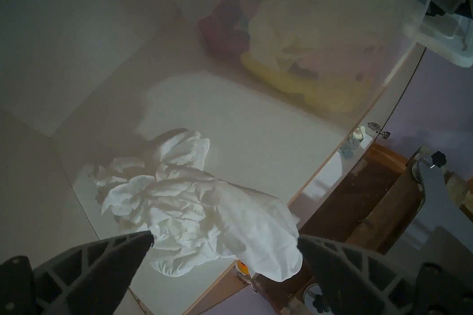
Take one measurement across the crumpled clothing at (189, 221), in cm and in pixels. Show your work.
Real span: about 14.8 cm
Edge pixels: (152, 266), (224, 181)
Span in pixels = sqrt((224 - 152)^2 + (266 - 181)^2) = 111 px
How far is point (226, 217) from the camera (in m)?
0.242
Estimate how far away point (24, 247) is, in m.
0.215
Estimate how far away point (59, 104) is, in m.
0.463
